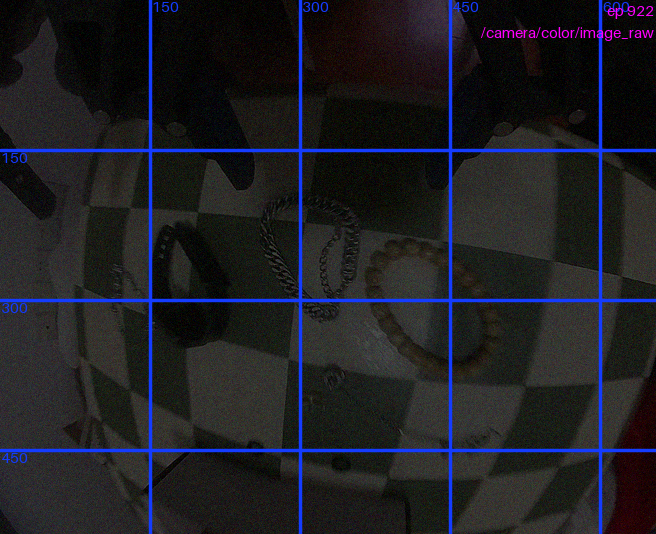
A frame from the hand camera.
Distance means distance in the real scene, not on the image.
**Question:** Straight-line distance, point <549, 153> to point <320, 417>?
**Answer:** 23.2 cm

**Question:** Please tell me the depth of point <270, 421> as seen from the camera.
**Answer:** 17.5 cm

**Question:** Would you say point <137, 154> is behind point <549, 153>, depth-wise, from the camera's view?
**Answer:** yes

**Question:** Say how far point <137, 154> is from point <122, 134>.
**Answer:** 4.4 cm

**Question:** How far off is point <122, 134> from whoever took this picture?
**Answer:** 19.7 cm

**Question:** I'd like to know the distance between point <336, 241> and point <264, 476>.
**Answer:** 19.6 cm

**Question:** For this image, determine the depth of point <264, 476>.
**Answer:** 18.0 cm

